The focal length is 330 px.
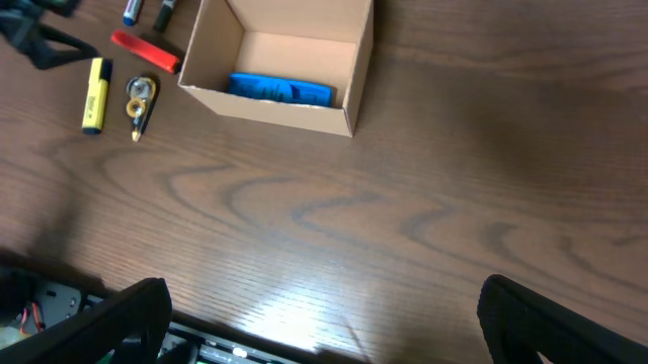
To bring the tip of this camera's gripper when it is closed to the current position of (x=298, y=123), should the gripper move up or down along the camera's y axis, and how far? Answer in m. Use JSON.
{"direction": "up", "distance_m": 0.106}

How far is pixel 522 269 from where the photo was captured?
365 millimetres

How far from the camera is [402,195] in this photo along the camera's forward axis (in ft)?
1.310

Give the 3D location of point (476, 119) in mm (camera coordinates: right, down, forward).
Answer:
(190, -74, 399)

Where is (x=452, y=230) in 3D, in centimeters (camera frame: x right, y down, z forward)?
(15.3, 5.8, 38.4)

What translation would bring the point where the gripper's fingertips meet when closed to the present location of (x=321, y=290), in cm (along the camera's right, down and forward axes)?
(0.1, 9.8, 30.2)

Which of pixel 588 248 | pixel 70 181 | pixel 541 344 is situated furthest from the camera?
pixel 70 181

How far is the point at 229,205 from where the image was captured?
0.432m

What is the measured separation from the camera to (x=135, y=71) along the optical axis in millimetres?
489

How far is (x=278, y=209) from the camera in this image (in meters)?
0.421

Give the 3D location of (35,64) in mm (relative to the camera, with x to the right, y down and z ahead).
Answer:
(-292, -119, 333)

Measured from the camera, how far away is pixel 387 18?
17.28 inches

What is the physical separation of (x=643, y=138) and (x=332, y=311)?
1.331 feet

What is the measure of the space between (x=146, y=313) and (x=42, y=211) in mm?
533

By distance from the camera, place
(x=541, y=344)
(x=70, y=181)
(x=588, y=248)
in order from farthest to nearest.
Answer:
1. (x=70, y=181)
2. (x=588, y=248)
3. (x=541, y=344)

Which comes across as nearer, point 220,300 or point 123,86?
point 220,300

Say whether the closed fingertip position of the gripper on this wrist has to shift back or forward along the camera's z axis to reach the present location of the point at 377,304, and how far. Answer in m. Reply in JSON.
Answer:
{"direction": "forward", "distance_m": 0.289}

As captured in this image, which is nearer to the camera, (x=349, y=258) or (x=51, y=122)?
(x=349, y=258)

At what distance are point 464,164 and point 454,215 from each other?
0.063 meters

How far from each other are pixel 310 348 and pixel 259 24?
423mm

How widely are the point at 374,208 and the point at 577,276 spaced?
0.232 m

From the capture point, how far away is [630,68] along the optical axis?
0.381m

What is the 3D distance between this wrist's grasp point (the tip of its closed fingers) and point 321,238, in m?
0.314

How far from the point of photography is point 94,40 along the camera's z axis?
1.674ft

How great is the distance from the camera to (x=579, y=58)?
0.392m

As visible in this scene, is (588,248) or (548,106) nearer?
(588,248)

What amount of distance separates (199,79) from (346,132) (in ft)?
0.628
